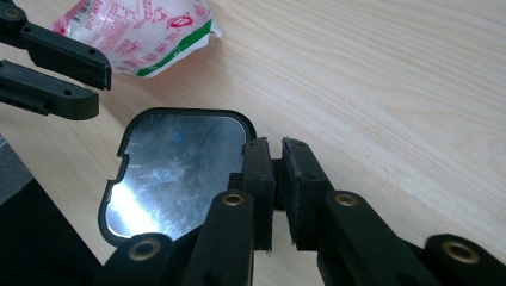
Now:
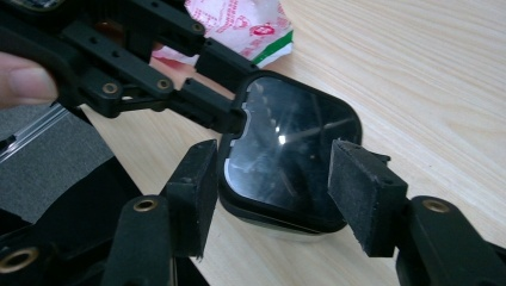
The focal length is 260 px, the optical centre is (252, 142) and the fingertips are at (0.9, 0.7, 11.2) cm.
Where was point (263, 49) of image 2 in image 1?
[177, 43]
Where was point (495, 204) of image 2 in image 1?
[433, 191]
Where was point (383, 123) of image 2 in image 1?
[319, 113]
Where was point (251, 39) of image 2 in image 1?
[167, 33]
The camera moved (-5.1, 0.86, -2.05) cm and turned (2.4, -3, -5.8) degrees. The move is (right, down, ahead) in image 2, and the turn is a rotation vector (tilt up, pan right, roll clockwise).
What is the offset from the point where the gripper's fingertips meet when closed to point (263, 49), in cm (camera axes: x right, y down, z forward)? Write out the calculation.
In image 1: (177, 43)
Lens distortion: small
Corrected for the turn = (177, 43) rotated by (-2.4, 3, 5.8) degrees = (202, 50)
Parallax in x = 202 - 263 = -61 px
Pixels from centre = 202 - 252 = -50 px
Depth = (focal length * move right - pixels from centre * move ahead) / parallax = (260 * (-5.1) - (-50) * (-2.05)) / (-61) = (-1326 - 102.5) / (-61) = -1428.5 / (-61) = 23.4 cm
Right of the camera = (x - centre x) * depth / focal length = (263 - 252) * 23.4 / 260 = 1.0 cm
Down from the camera = (y - centre y) * depth / focal length = (49 - 142) * 23.4 / 260 = -8.4 cm
Offset = (right, down, depth) - fingertips = (1.0, -8.4, 23.4) - (0.9, 0.7, 11.2) = (0.1, -9.1, 12.2) cm
Between the fingers? no
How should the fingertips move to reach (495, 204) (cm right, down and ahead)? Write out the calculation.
In image 1: (433, 191)
Lens distortion: small
Corrected for the turn = (433, 191) rotated by (-2.4, 3, 5.8) degrees = (449, 224)
Parallax in x = 449 - 495 = -46 px
Pixels from centre = 449 - 252 = 197 px
Depth = (focal length * move right - pixels from centre * move ahead) / parallax = (260 * (-5.1) - 197 * (-2.05)) / (-46) = (-1326 - (-403.85)) / (-46) = -922.15 / (-46) = 20.0 cm
Right of the camera ~ 18.9 cm
Down from the camera ~ 4.8 cm
Offset = (right, down, depth) - fingertips = (18.9, 4.8, 20.0) - (0.9, 0.7, 11.2) = (18.0, 4.1, 8.8) cm
Between the fingers? no
